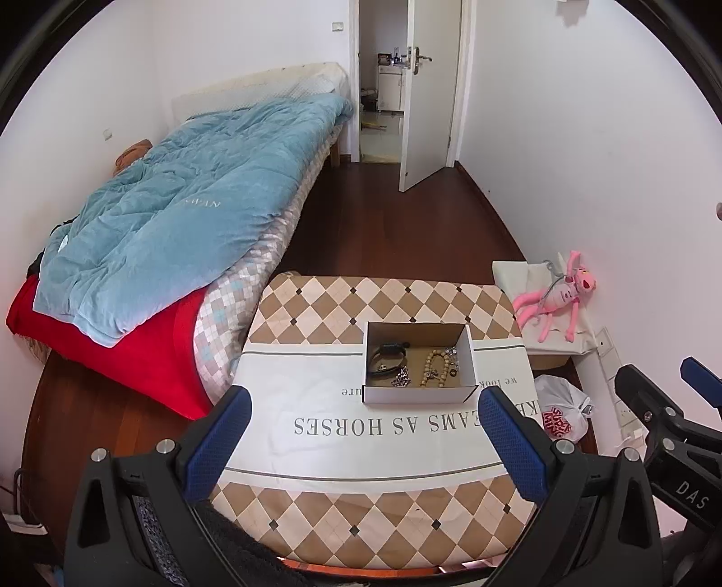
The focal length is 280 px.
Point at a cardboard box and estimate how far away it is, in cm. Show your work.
Location: (424, 337)
Endpoints: (419, 403), (420, 322)
Apparent size = sqrt((420 - 419)^2 + (403 - 322)^2) = 81 px
Actual size ≈ 13.7 cm
Depth = focal length * actual size / apparent size = 280 * 13.7 / 81 = 47.4 cm
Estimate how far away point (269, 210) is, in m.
0.669
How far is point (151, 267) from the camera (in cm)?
43.5
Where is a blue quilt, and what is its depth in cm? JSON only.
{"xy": [161, 231], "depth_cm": 47.5}
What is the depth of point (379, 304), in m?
0.584
